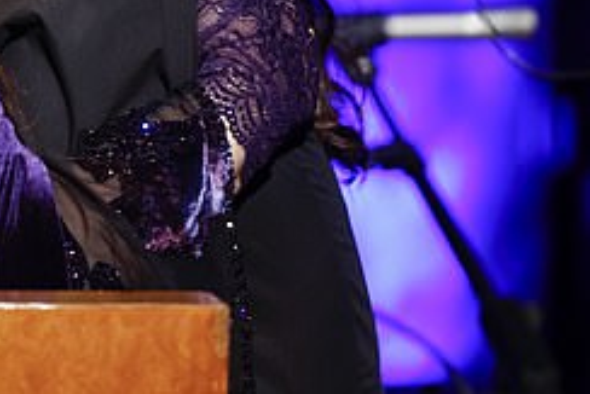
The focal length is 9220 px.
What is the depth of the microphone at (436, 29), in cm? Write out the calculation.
Edge pixels: (334, 31), (540, 22)
Actual size across the line of sight ~ 18.8 cm
Apparent size = sqrt((540 - 334)**2 + (31 - 22)**2) = 206 px
Depth = focal length * actual size / apparent size = 9220 * 18.8 / 206 = 841.4 cm
